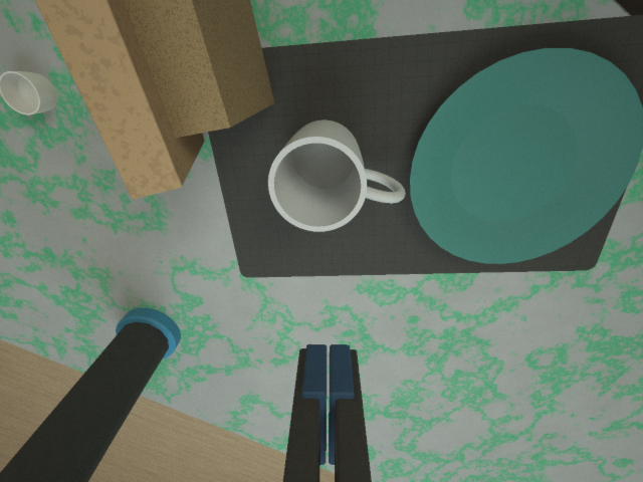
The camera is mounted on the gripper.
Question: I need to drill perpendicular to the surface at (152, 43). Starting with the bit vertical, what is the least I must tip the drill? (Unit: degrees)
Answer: approx. 0°

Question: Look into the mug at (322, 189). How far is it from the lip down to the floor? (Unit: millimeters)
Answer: approx. 95 mm

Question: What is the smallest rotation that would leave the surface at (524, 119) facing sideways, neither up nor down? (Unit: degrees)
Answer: approx. 90°

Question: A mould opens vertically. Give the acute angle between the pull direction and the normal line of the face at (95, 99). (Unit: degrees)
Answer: approx. 18°

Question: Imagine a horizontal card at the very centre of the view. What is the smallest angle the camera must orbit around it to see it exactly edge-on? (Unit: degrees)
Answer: approx. 61°

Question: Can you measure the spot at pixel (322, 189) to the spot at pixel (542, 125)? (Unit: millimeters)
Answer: approx. 229 mm

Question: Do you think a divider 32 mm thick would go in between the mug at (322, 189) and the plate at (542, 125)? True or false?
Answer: false

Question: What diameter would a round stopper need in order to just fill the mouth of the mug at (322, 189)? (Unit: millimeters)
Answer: approx. 72 mm

